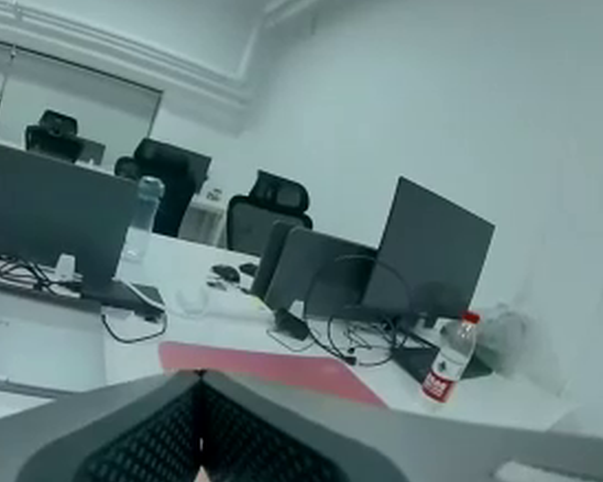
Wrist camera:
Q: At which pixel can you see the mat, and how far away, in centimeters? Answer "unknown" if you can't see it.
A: <271, 370>, 64 cm
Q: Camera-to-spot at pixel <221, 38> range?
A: 316 cm.
